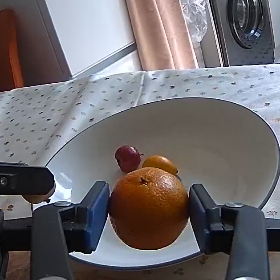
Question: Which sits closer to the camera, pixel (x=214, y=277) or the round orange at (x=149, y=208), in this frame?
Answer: The round orange at (x=149, y=208).

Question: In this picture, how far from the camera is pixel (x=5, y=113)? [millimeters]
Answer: 575 mm.

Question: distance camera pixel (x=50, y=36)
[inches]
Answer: 42.3 in.

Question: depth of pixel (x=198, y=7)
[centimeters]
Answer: 144.1 cm.

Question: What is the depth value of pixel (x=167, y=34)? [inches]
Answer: 52.0 in.

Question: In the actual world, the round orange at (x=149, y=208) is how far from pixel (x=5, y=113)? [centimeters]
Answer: 52.0 cm.

